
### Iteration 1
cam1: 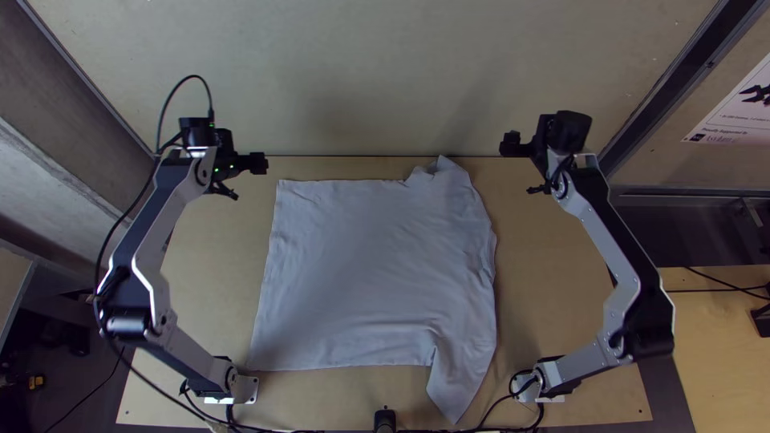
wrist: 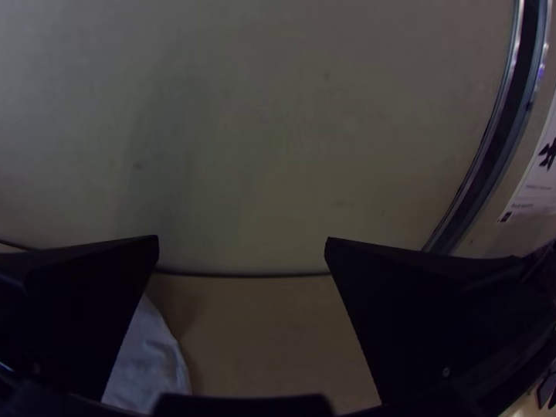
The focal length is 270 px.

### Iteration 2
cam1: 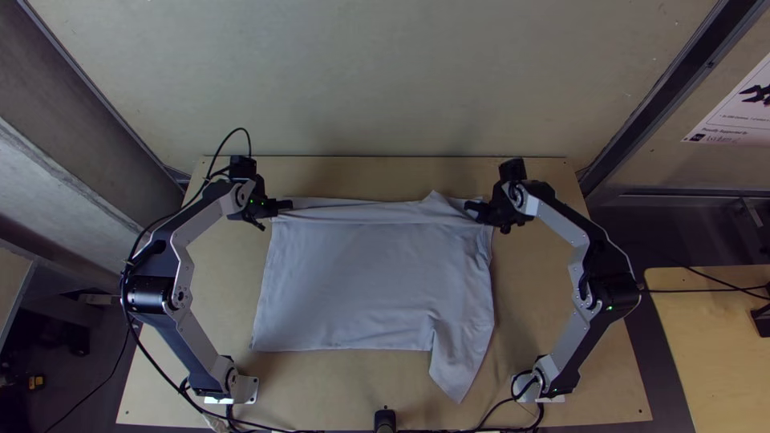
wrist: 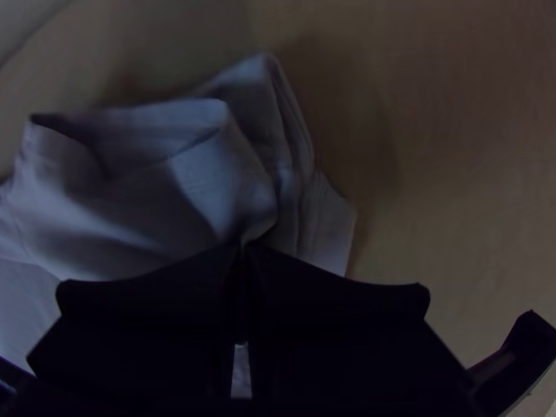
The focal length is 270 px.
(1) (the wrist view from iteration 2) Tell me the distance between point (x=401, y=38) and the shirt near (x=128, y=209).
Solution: Estimated: 17.1 cm.
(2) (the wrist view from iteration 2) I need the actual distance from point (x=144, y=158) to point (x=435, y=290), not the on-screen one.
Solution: I'd say 16.8 cm.
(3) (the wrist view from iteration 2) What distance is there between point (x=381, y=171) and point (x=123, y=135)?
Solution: Approximately 13.1 cm.
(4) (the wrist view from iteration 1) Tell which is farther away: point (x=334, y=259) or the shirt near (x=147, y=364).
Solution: The shirt near (x=147, y=364) sits farther back.
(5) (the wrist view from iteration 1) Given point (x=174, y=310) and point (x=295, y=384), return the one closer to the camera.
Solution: Should be point (x=295, y=384).
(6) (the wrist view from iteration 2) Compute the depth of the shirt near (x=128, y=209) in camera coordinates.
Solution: Maybe 11.4 cm.
